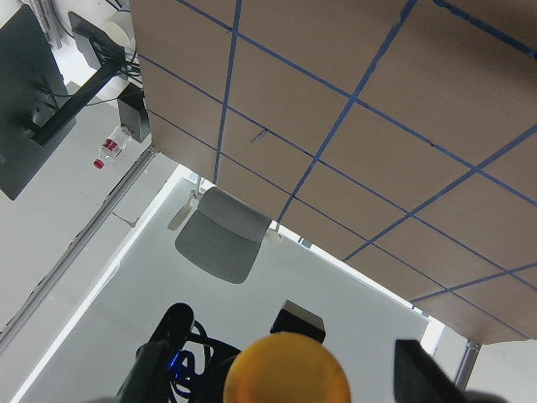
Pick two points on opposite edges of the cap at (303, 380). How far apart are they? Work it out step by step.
Physical span ≈ 4.6 cm
Opposite edges: (225, 380), (347, 380)
Span in pixels = 347 - 225 = 122 px
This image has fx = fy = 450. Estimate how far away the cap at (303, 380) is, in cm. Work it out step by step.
Depth = focal length × physical span / span in pixels = 450 × 4.6 / 122 = 17.0 cm
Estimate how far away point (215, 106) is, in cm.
104.9
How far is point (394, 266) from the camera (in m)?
1.26
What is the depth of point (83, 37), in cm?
122.8
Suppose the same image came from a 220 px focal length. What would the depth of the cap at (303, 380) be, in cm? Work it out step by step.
Depth = focal length × physical span / span in pixels = 220 × 4.6 / 122 = 8.3 cm
